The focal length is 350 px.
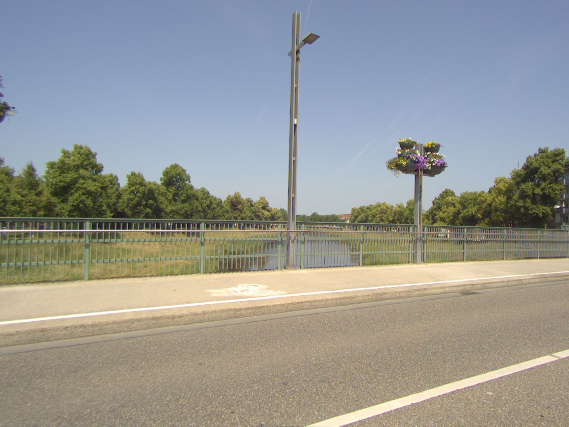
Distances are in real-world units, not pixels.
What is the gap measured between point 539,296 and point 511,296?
57 centimetres

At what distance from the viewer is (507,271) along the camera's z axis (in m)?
9.92

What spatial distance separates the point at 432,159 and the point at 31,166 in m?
60.4

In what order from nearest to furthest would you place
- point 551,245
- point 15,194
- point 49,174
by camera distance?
point 551,245, point 15,194, point 49,174

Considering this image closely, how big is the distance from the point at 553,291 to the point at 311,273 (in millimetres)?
5478

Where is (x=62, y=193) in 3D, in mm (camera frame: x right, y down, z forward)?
(-36770, -3267, 58714)

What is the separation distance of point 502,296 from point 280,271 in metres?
4.97

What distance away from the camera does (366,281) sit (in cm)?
800

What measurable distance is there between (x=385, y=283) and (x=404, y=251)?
179 inches

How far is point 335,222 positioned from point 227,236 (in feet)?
11.1

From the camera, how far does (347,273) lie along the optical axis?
8.94m

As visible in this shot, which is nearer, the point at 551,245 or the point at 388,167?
the point at 388,167

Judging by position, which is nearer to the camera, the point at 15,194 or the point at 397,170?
the point at 397,170

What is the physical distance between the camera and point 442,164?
1202 cm

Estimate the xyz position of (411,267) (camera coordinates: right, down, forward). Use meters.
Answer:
(3.74, 1.52, 10.16)

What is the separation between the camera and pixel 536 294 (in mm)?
7496

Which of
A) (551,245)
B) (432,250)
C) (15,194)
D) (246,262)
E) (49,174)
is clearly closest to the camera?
(246,262)

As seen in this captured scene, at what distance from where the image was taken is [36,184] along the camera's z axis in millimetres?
55418

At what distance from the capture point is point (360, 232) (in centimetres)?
1097

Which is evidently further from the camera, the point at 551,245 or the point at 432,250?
the point at 551,245

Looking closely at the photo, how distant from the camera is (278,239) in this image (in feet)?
31.8

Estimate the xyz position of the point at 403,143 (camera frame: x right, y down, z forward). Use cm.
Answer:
(400, -226, 1170)

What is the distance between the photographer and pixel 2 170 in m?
55.7
